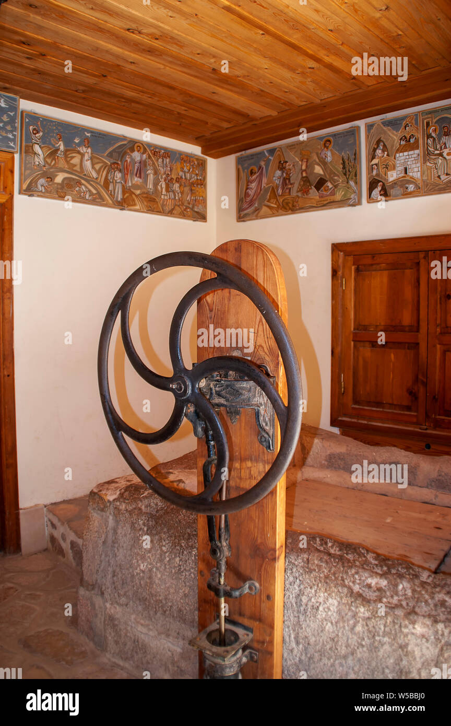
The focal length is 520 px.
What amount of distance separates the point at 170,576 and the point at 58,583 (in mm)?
1738

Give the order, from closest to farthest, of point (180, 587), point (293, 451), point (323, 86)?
point (293, 451) → point (180, 587) → point (323, 86)

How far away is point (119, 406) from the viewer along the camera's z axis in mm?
4461

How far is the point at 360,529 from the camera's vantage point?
213 centimetres

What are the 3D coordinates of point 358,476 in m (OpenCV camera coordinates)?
(0.70, 0.59, 2.74)

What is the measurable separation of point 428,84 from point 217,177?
227cm

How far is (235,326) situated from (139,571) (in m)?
1.17

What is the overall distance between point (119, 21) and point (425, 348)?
2.88 meters

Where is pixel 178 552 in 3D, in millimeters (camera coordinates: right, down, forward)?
(-180, 727, 2012)

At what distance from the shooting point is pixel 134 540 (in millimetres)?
2180

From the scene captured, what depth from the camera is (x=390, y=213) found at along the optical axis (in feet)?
13.2

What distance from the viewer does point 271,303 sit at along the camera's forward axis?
1.22 meters

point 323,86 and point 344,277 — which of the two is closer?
point 323,86

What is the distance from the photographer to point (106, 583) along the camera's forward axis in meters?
2.30

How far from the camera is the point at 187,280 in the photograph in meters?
5.02

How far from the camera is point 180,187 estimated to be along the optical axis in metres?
4.88

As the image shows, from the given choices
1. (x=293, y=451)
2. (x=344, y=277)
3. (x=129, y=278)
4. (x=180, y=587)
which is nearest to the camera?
(x=293, y=451)

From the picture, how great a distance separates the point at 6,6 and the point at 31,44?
0.40 m

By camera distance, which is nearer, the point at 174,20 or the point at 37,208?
the point at 174,20

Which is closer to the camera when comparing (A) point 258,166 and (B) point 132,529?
(B) point 132,529

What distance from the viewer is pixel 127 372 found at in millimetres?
4504

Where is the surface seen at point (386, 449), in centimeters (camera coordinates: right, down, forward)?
(85, 46, 277)

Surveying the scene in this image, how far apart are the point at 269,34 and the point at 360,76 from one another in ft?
2.71
